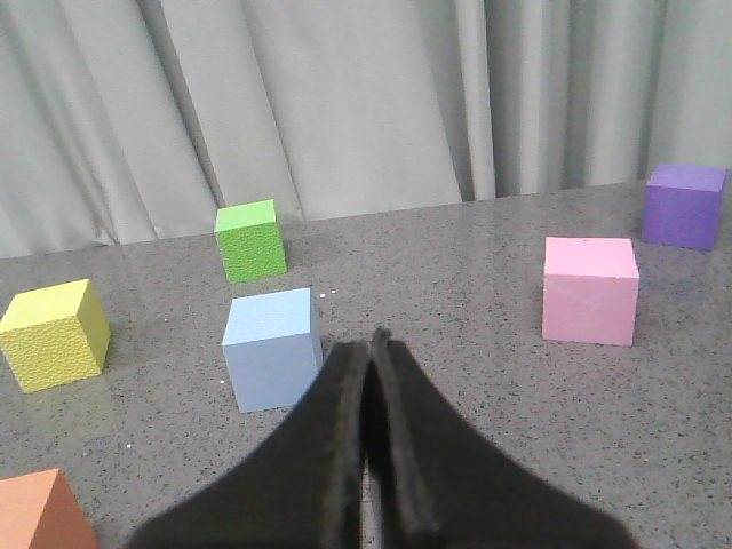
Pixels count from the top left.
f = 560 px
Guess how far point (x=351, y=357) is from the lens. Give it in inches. The depth is 4.3in.
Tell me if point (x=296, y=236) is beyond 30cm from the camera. yep
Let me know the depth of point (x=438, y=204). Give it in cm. Maybe 69.2cm.
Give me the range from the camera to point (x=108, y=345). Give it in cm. The depth is 49.7cm.
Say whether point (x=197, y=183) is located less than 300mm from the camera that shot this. nope
